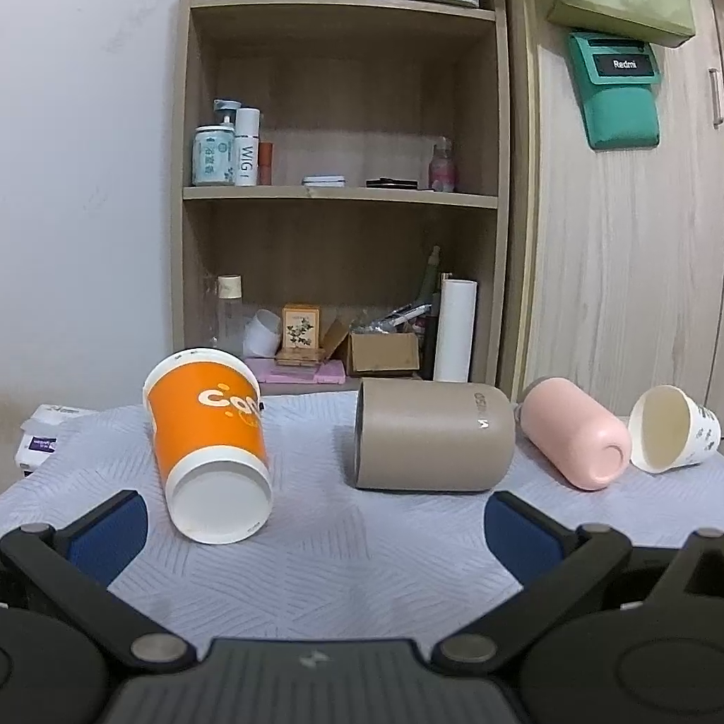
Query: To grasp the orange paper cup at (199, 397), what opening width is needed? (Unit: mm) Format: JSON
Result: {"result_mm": 66}
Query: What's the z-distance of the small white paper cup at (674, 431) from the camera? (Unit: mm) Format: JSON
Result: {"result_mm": 359}
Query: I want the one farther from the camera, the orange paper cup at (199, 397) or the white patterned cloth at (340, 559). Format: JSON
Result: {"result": "orange paper cup"}
